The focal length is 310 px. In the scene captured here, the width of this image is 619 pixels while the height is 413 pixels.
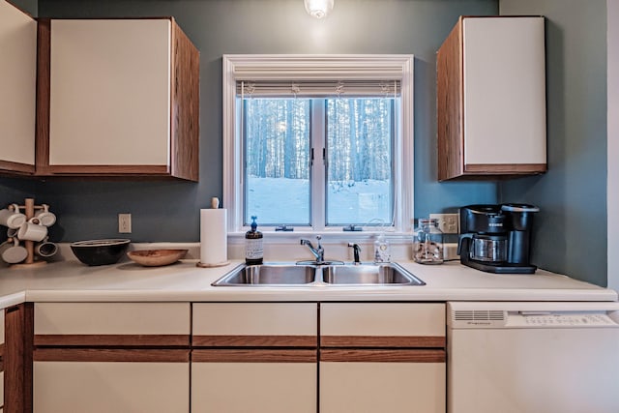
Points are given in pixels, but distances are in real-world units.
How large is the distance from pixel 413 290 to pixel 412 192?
80cm

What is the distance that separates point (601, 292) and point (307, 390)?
3.89ft

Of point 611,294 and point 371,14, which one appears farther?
point 371,14

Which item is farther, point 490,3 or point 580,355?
point 490,3

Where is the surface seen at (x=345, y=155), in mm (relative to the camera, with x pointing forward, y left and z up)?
(1939, -230, 325)

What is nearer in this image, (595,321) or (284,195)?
(595,321)

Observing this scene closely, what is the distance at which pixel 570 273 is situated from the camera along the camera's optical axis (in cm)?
137

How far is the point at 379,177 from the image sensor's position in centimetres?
194

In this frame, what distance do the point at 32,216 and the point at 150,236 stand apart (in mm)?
619

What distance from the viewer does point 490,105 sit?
58.4 inches

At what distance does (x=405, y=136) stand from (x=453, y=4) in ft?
2.82

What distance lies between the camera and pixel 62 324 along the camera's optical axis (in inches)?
46.5

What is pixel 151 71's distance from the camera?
59.0 inches

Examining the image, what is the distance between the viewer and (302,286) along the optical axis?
124 cm

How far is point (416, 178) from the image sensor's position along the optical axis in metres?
1.87

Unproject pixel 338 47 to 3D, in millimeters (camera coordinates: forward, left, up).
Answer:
(1849, -173, 960)

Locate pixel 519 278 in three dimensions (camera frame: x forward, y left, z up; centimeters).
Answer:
(137, -94, -32)

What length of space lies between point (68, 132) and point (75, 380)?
3.69 ft

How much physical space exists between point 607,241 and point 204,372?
1.65m

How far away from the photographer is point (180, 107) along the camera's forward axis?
5.31ft

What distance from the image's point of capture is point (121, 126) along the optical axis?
1502 mm
